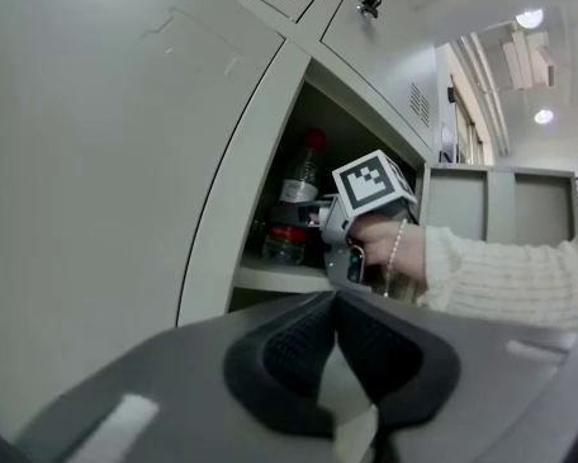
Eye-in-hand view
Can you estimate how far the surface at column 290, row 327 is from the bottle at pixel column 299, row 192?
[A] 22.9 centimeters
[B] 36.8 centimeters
A

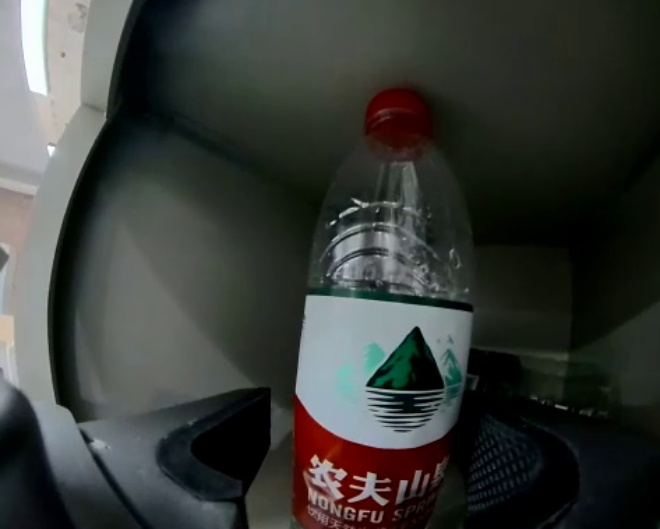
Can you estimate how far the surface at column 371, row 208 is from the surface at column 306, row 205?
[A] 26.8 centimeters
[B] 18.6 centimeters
B

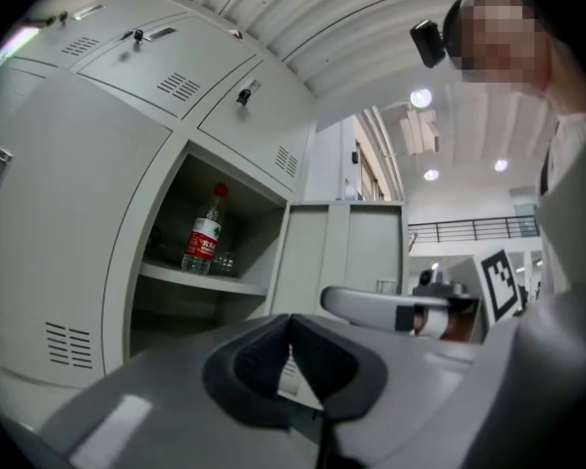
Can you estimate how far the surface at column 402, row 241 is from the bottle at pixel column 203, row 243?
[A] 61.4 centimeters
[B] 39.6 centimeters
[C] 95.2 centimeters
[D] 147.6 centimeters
B

